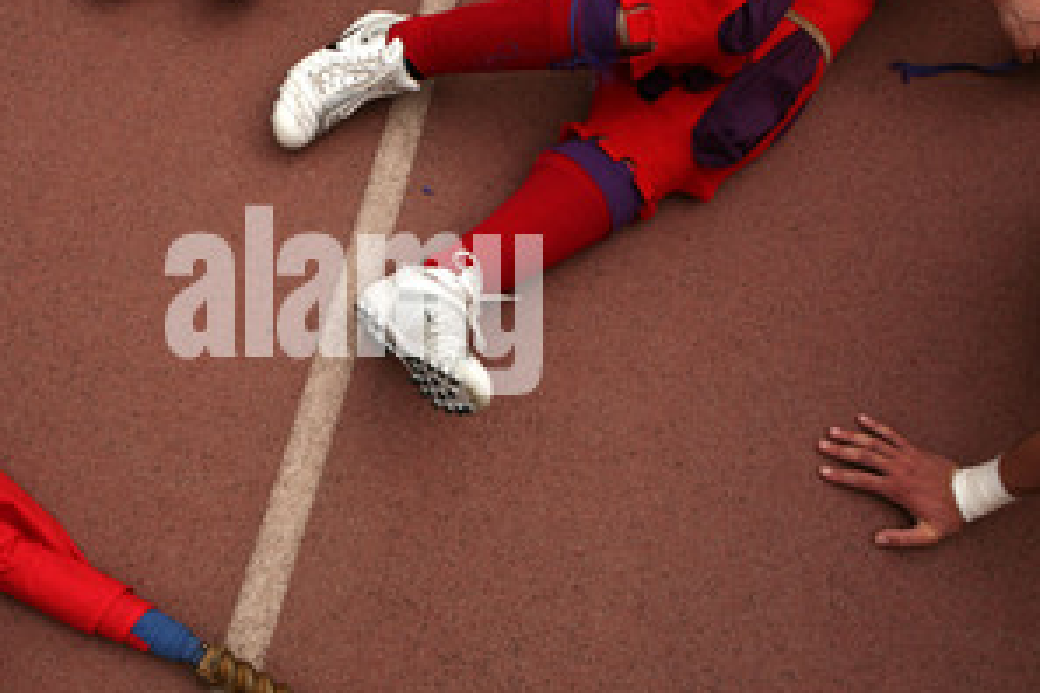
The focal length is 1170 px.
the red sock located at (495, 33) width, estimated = 11 cm
